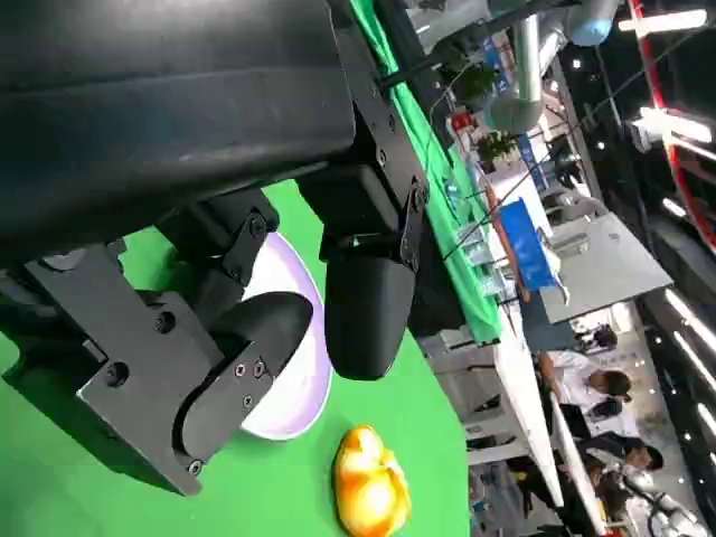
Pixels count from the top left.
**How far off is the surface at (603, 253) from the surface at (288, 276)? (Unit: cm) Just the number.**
143.4

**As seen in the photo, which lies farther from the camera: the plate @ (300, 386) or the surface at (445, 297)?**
surface at (445, 297)

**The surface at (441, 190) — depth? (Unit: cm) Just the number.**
96.8

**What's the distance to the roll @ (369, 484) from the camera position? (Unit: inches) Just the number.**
16.1

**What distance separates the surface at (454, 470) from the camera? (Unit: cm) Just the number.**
70.6

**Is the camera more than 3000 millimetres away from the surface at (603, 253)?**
No.

